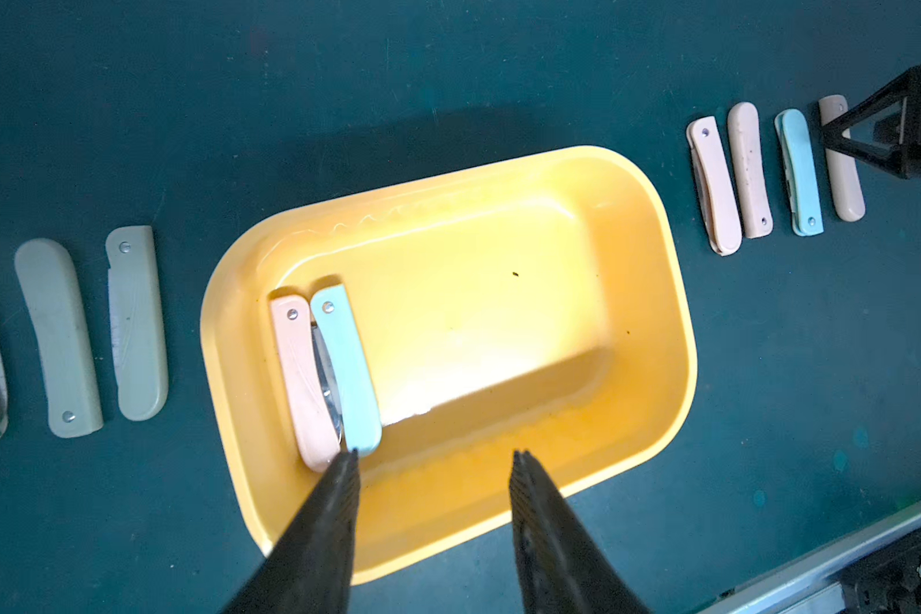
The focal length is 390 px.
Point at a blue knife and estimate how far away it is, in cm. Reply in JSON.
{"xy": [346, 372], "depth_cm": 22.8}
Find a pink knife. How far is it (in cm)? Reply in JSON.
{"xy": [303, 379], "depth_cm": 22.2}
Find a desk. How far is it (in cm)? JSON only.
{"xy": [430, 43], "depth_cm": 25.5}
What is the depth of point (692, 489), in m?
0.287
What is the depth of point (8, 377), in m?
0.204
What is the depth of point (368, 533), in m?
0.192
